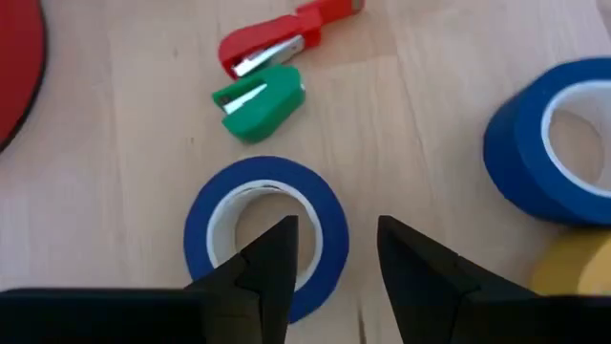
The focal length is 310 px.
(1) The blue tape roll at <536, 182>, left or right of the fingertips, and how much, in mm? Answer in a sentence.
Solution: To line the gripper up with the blue tape roll at <536, 182>, it needs to move 77 millimetres to the right.
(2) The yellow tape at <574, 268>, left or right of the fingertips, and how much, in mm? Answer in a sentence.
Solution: To line the gripper up with the yellow tape at <574, 268>, it needs to move 87 millimetres to the right.
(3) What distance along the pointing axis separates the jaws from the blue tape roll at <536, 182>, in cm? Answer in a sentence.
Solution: Along where the gripper points, the separation between its tips and the blue tape roll at <536, 182> is 1.2 centimetres.
